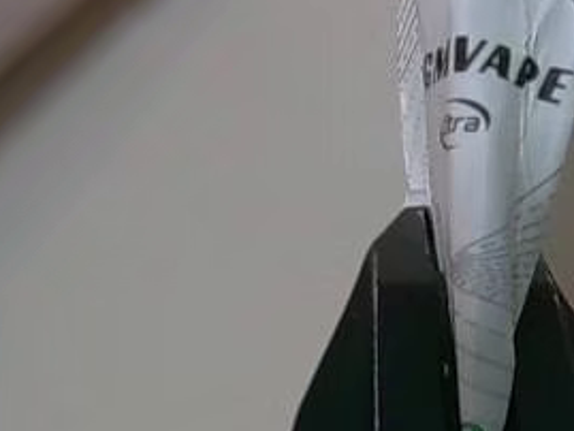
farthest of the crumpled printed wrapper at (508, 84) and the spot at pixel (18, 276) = spot at pixel (18, 276)
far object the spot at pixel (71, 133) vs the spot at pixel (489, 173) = spot at pixel (71, 133)
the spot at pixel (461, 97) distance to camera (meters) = 0.078
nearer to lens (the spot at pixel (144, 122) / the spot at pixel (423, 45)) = spot at pixel (423, 45)
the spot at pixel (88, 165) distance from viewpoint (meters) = 0.216
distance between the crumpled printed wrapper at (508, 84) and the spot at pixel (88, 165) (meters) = 0.153
